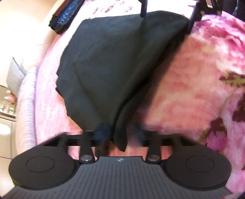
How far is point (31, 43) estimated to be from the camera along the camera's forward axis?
794 mm

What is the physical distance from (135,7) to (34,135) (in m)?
0.838

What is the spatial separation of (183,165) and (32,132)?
81.8 centimetres

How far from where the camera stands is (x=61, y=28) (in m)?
0.701

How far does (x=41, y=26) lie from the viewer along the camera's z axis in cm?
76.1

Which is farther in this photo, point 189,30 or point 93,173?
point 189,30

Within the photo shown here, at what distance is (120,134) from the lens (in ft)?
0.459

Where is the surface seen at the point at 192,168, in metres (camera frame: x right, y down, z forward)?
(0.038, 0.037, 0.043)

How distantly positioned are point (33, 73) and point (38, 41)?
0.348 metres

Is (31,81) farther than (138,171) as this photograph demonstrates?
Yes

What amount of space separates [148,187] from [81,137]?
0.226ft

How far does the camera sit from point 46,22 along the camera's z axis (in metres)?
0.771

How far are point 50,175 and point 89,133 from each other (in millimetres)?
58

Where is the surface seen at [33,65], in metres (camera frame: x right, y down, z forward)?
(-0.969, -0.368, 0.942)

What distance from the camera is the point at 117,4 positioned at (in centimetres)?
30.9

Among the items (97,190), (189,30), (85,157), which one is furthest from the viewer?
(189,30)

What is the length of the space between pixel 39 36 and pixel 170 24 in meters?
1.265

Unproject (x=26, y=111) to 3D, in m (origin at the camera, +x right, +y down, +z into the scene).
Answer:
(-0.708, 0.098, 0.620)

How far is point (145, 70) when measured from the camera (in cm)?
13.9

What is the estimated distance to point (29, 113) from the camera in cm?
63.1

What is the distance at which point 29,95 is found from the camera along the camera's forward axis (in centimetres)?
75.3

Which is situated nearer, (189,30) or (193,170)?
(193,170)

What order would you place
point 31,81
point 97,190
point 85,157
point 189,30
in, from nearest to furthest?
point 97,190
point 85,157
point 189,30
point 31,81
